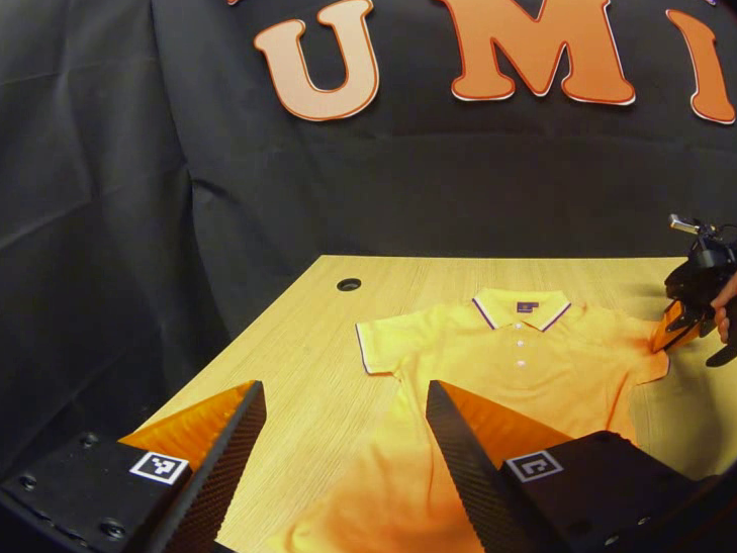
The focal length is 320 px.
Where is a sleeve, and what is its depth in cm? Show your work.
Pixel: (395, 336)
Edges: (360, 350), (432, 337)
Size in pixels = √((432 - 360)² + (350 - 337)²) = 73 px
True size ≈ 12.0 cm
Distance from the camera = focal length × true size / size in pixels = 320 × 12.0 / 73 = 52.6 cm
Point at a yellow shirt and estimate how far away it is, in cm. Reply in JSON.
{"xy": [552, 356], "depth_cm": 37.3}
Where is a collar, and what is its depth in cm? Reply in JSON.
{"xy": [508, 305], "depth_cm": 51.4}
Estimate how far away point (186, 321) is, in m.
0.812
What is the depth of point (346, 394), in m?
0.408
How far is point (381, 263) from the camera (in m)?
0.807
